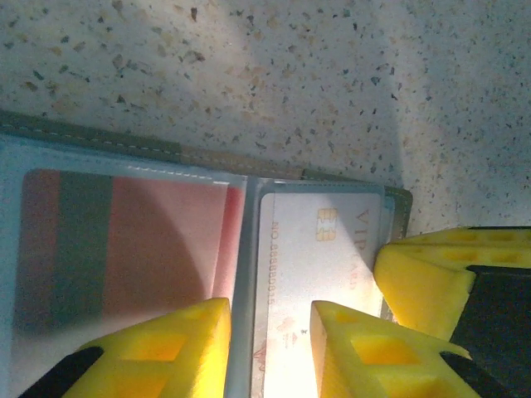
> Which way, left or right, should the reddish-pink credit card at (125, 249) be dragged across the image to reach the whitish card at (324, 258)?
right
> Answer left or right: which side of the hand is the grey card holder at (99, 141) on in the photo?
left
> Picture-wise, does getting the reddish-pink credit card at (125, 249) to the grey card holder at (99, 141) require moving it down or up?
up
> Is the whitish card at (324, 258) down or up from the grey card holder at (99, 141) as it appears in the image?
down
